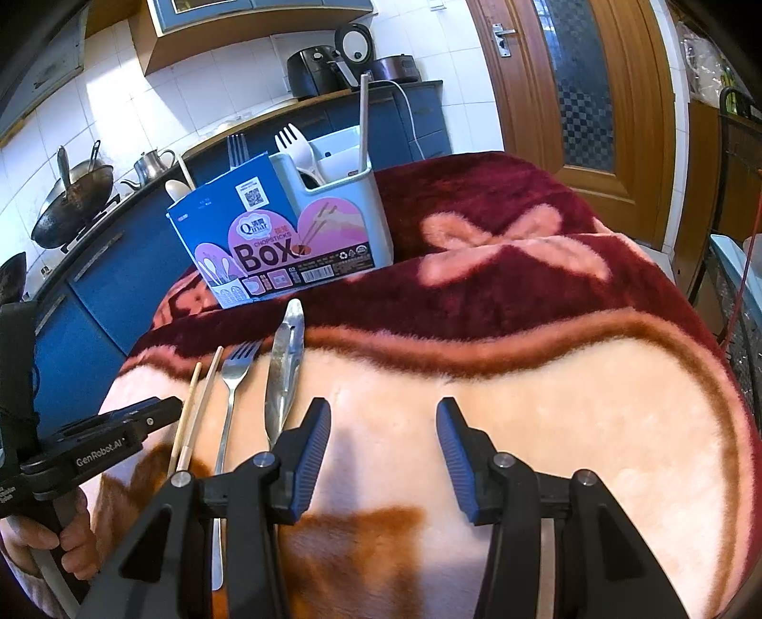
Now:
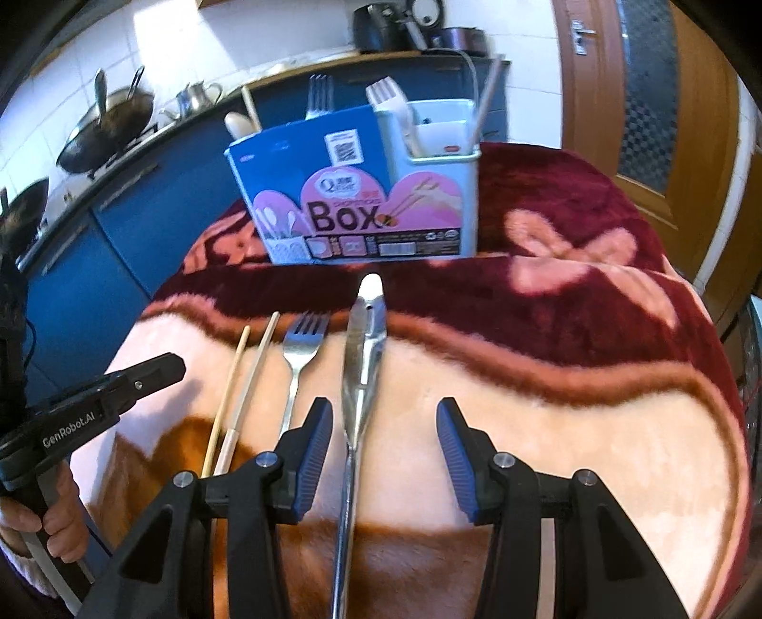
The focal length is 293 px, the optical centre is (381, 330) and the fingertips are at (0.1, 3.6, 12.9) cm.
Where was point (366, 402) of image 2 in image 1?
[286, 406]
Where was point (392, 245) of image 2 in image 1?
[311, 271]
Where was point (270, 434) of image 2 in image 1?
[215, 445]
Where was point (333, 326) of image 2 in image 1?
[263, 349]
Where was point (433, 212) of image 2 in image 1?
[339, 233]
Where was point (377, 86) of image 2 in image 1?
[282, 134]
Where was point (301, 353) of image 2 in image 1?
[236, 374]
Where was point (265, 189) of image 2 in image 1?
[201, 242]
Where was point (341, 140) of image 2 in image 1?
[248, 188]
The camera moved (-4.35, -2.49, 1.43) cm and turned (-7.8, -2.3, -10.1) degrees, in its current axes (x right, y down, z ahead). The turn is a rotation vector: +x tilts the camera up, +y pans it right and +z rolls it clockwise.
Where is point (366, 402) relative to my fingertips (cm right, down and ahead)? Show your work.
Same point in image 1: (286, 406)
Lens distortion: too large to triangulate
Estimated depth ≈ 14.4 cm
Right of the camera = (x - centre x) × depth / focal length = (366 - 381) × 14.4 / 293 = -0.7 cm
Down from the camera = (y - centre y) × depth / focal length = (402 - 330) × 14.4 / 293 = 3.5 cm
Offset = (right, down, depth) - fingertips = (-0.7, 3.5, 14.4) - (0.1, 3.6, 12.9) = (-0.8, -0.1, 1.5) cm
Between the fingers? maybe
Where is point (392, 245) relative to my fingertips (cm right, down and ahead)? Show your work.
Same point in image 1: (311, 271)
Lens distortion: small
Without the rotation = (311, 271) rotated by (7.8, 2.3, 10.1) degrees = (336, 218)
Shift in x = 336 - 392 = -56 px
Pixels from centre = 336 - 381 = -45 px
Depth = (focal length × move right - pixels from centre × move ahead) / shift = (293 × (-4.35) - (-45) × 1.43) / (-56) = (-1274.55 - (-64.35)) / (-56) = -1210.2 / (-56) = 21.6 cm
Right of the camera ≈ 0.8 cm
Down from the camera ≈ -6.5 cm
Offset = (right, down, depth) - fingertips = (0.8, -6.5, 21.6) - (0.1, 3.6, 12.9) = (0.7, -10.1, 8.7) cm
Between the fingers? no
